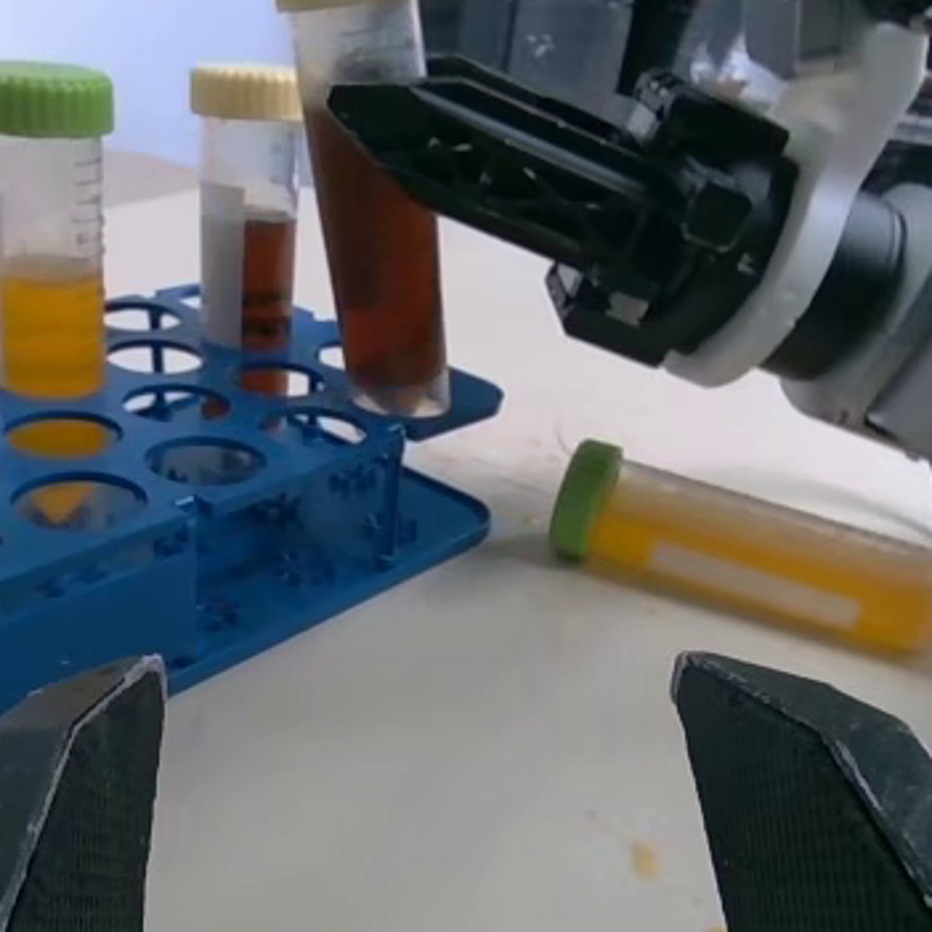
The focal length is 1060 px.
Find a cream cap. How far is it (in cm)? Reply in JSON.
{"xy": [245, 94], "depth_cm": 27.1}
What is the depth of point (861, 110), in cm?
23.1
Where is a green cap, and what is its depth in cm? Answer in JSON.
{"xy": [585, 500], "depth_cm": 29.6}
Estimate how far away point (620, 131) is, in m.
0.246
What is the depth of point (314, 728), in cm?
23.3
